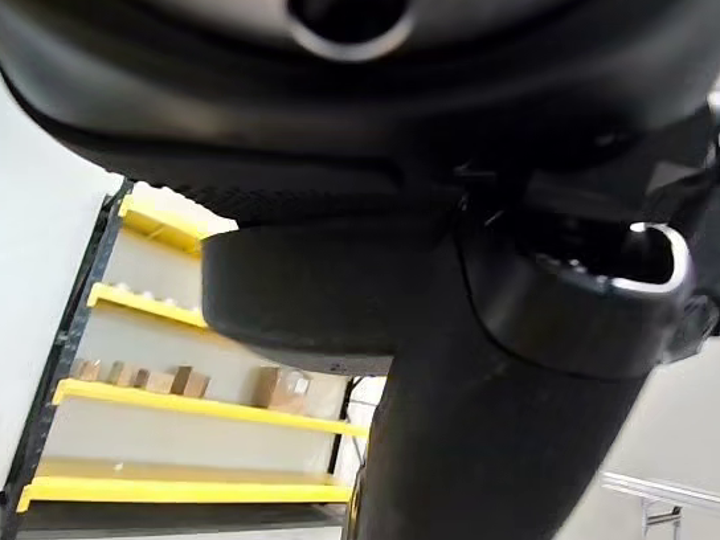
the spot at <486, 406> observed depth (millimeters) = 67
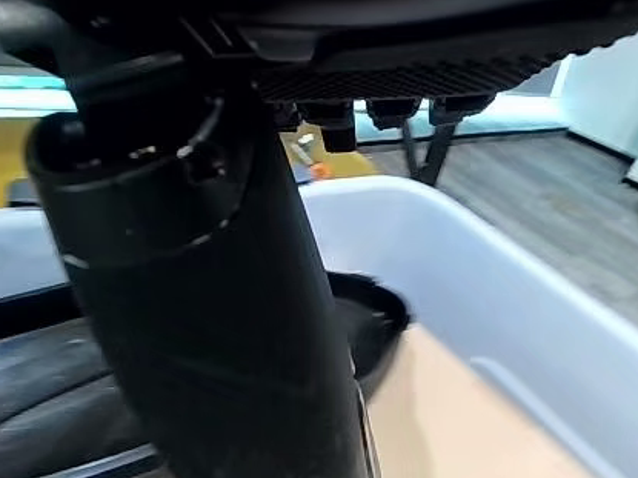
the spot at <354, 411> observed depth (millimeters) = 81
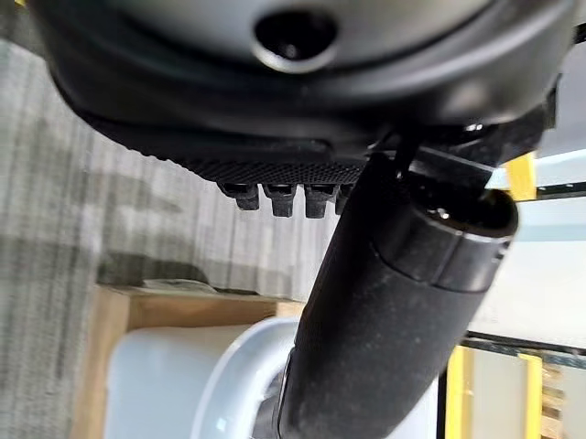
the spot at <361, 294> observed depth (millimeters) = 63
